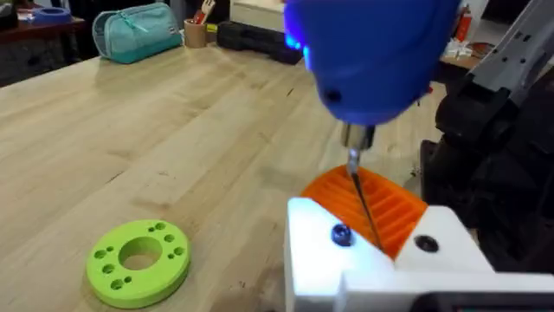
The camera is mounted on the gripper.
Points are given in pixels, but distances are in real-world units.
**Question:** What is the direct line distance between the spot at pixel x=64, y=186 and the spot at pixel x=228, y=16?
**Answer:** 76.6 cm

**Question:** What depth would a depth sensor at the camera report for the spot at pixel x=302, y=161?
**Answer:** 48.8 cm

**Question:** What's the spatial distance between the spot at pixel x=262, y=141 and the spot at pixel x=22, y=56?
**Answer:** 232.1 cm

